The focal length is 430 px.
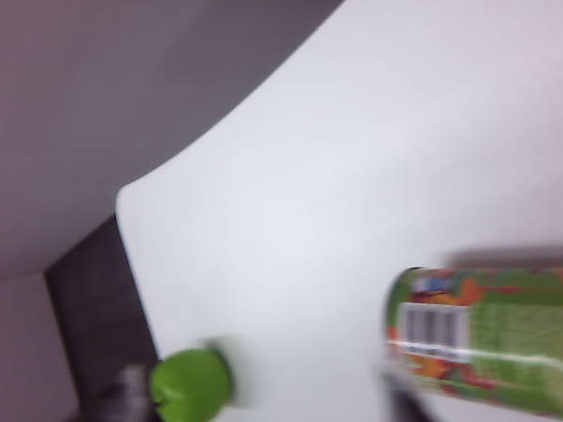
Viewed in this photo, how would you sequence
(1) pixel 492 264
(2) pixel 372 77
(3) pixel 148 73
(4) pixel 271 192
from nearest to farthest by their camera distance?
(1) pixel 492 264 → (2) pixel 372 77 → (4) pixel 271 192 → (3) pixel 148 73

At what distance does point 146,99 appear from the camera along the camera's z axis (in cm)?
106.9

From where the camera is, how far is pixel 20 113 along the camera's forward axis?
954mm

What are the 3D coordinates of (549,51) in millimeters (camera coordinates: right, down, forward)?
(130, -78, 209)

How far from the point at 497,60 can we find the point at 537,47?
0.020 m

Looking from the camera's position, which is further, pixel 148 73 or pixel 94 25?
pixel 148 73

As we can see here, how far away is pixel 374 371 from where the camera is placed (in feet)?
1.053

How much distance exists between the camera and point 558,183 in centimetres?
21.4

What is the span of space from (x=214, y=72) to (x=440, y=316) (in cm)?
94.4

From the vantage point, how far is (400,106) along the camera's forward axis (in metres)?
0.273

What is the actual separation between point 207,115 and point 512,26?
3.630 ft

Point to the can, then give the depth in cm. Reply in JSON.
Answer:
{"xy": [495, 345], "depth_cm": 18.0}

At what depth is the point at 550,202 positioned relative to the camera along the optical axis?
21.8 cm

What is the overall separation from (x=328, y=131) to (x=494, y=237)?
13.7cm

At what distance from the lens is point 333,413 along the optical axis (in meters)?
0.361

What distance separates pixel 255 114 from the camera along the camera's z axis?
0.378 m

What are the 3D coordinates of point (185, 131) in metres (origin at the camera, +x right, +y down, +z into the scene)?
(-0.295, -0.246, 1.340)

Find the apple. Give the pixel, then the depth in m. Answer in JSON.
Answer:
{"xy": [191, 388], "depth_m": 0.426}

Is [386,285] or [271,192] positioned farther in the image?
[271,192]
